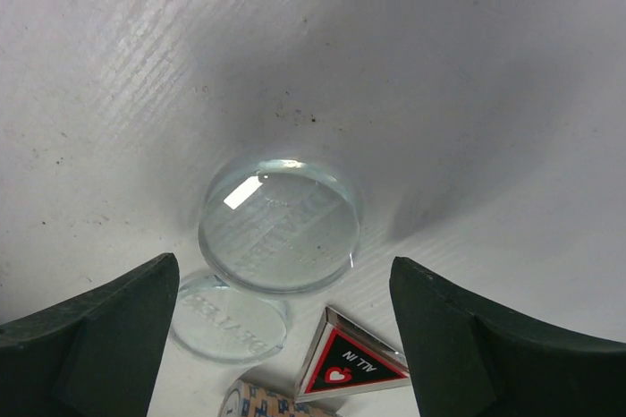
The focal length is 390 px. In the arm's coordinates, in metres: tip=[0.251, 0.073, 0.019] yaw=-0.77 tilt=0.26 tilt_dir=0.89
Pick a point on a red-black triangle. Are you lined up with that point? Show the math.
Red-black triangle: at (351, 367)
Where the gripper would land: (284, 241)
Offset right in the picture ≈ 0.033 m
Offset up in the picture ≈ -0.076 m
Picture right, in the arm's axes = (cos(yaw), sin(yaw)) = (cos(-0.77), sin(-0.77)) = (0.718, -0.696)
Picture up, in the arm's axes = (-sin(yaw), cos(yaw)) = (0.696, 0.718)
Move = offset right × picture right + offset up × picture up = 0.033 × (0.718, -0.696) + (-0.076) × (0.696, 0.718) = (-0.029, -0.078) m
Goal = tip + move = (0.251, 0.073) + (-0.029, -0.078) = (0.222, -0.005) m
Distance to move = √((-0.029)² + (-0.078)²) = 0.083 m
Lined up (within 0.02 m)? 0.083 ≥ 0.02, so no
